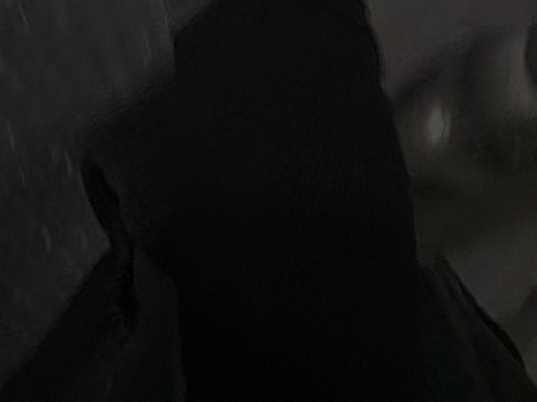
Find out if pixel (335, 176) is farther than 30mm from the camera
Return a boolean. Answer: True
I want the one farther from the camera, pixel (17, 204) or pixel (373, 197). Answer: Pixel (17, 204).
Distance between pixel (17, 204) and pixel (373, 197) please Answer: About 133mm.
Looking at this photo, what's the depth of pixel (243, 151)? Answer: About 81mm.
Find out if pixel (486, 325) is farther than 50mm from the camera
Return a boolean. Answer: True
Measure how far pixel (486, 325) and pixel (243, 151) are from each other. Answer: About 30mm.
